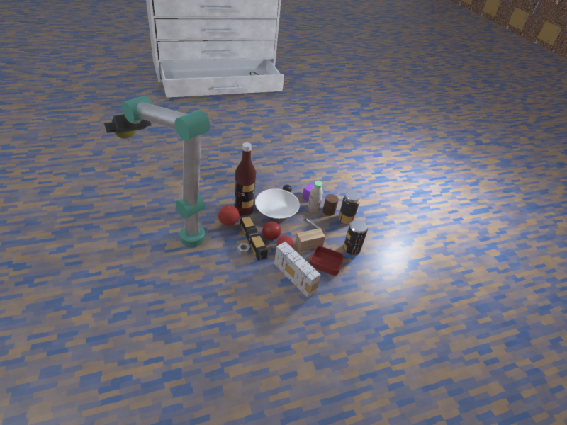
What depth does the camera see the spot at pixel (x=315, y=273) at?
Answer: 4.2 ft
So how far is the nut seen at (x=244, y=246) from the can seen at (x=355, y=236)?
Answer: 1.3 ft
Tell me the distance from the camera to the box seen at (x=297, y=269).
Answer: 4.2 ft
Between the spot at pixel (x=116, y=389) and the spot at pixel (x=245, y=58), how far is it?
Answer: 6.3 ft
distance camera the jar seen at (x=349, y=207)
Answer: 5.0 ft
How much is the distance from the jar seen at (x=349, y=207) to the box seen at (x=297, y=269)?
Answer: 1.2 ft
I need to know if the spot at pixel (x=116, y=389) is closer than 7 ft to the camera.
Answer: Yes
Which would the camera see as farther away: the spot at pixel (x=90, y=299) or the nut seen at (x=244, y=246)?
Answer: The nut seen at (x=244, y=246)
